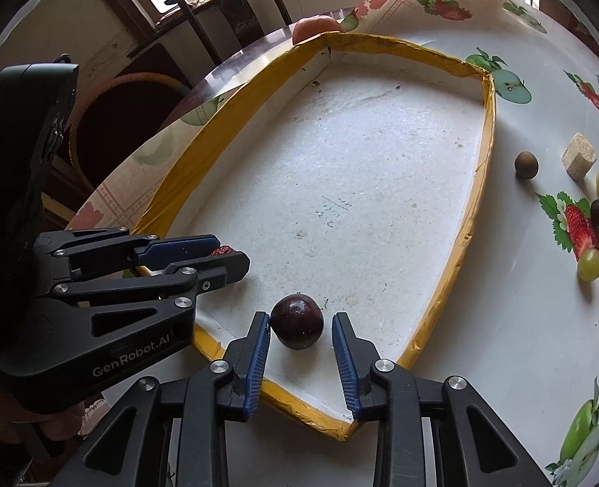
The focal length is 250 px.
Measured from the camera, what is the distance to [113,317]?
6.4cm

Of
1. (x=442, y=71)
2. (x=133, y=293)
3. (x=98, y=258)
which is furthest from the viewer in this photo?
(x=442, y=71)

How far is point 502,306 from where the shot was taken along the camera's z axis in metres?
0.108

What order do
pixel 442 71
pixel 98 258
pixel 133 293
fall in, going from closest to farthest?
pixel 133 293, pixel 98 258, pixel 442 71

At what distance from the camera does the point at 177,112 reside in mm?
379

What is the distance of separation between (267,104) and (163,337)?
0.209m

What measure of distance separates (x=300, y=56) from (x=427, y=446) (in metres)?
0.325

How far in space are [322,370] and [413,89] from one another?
24.8 cm

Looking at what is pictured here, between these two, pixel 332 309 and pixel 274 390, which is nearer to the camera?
pixel 274 390

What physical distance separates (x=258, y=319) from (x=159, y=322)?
0.159 feet

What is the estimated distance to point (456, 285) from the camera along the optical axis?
0.400ft

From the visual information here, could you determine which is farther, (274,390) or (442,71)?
(442,71)

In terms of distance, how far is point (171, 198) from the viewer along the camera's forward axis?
169 millimetres

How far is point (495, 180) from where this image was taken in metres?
0.139

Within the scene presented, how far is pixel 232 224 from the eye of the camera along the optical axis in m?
0.178

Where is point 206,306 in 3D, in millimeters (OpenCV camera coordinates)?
(-63, 42, 156)

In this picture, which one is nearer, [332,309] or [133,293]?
[133,293]

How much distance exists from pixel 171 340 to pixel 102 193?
0.173 metres

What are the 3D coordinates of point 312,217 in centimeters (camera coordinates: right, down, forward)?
(0.8, -1.7, 16.2)

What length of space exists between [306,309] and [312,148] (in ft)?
0.423

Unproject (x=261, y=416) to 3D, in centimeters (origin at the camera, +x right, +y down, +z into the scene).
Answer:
(-2.3, 10.2, 12.0)

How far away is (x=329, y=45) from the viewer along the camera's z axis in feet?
0.681

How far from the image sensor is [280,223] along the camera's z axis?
16.7 cm
